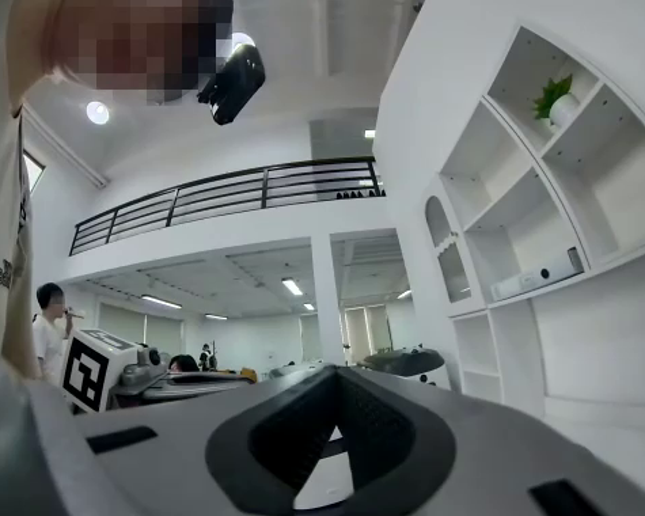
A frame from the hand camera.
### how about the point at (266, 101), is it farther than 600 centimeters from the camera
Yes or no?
no

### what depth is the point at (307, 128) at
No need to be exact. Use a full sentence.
In this image, the depth of the point at (307, 128) is roughly 378 centimeters.

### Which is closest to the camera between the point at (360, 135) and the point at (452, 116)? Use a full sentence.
From the camera's viewpoint, the closer of the point at (360, 135) and the point at (452, 116) is the point at (452, 116).

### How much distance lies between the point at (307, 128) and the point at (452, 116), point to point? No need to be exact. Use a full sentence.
The distance from the point at (307, 128) to the point at (452, 116) is 349 centimeters.

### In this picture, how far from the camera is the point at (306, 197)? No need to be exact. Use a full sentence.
In this image, the depth of the point at (306, 197) is roughly 291 centimeters.

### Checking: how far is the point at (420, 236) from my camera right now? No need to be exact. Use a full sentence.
From the viewpoint of this photo, the point at (420, 236) is 169 centimeters away.

